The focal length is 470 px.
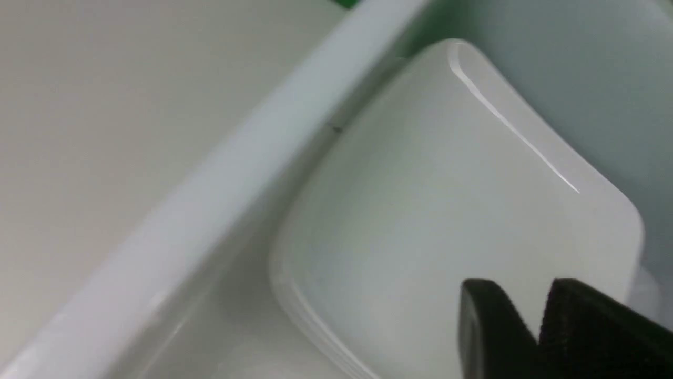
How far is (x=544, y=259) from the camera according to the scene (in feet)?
1.08

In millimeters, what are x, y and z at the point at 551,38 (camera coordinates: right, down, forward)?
(149, -110, 334)

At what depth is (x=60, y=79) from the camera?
257mm

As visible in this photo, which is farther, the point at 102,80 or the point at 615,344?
the point at 102,80

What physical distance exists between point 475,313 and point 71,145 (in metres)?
0.23

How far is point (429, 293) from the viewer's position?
28.6 cm

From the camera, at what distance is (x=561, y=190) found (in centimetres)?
34.8

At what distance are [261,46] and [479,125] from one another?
0.16m

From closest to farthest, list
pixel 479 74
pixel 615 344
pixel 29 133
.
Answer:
pixel 615 344 → pixel 29 133 → pixel 479 74

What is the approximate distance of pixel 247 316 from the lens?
255mm

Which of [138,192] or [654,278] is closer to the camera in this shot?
[138,192]

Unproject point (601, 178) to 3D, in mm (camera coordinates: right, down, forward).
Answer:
(197, -13, 358)

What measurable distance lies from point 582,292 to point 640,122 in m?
0.29

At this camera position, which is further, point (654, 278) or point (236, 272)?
point (654, 278)

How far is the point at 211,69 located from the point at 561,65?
0.800 ft

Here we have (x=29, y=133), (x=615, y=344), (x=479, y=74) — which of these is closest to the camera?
(x=615, y=344)

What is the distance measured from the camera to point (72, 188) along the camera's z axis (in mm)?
240

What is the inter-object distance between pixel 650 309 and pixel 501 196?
18.9cm

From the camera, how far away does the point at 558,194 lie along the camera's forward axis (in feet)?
1.14

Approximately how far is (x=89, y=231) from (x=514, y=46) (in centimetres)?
30.2

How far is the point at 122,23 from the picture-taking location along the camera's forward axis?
0.28m

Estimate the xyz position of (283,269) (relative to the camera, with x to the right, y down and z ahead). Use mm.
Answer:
(-31, 41, 266)

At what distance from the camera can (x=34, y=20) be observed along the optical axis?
262 millimetres
